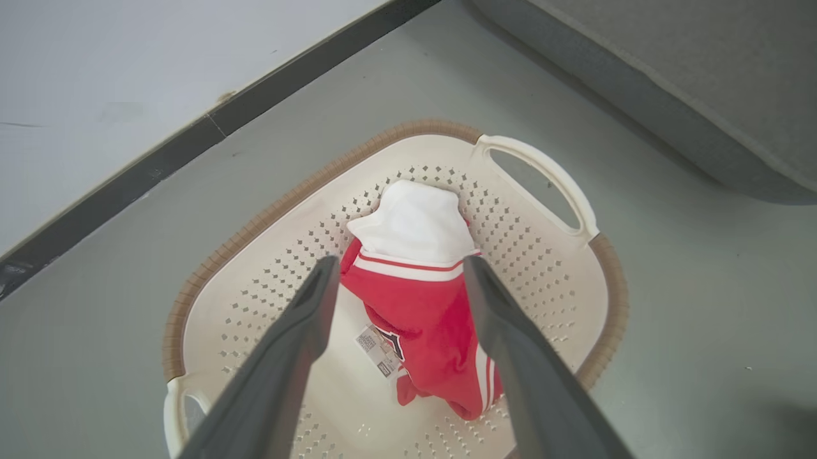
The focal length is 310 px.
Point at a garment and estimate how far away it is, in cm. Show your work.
Location: (401, 265)
Edges: (382, 196), (468, 418)
Size in the image = √((468 - 382)² + (418 - 196)²) = 238 px
Actual size ≈ 20.0 cm
Depth = focal length · actual size / size in the image = 310 · 20.0 / 238 = 26.1 cm
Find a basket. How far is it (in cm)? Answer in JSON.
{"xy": [551, 259], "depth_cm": 26.2}
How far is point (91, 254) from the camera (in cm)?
38.9
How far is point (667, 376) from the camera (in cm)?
32.6
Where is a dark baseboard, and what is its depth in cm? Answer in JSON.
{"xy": [273, 88], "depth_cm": 44.9}
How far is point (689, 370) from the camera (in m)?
0.328
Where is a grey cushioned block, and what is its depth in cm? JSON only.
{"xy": [736, 163], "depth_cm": 31.9}
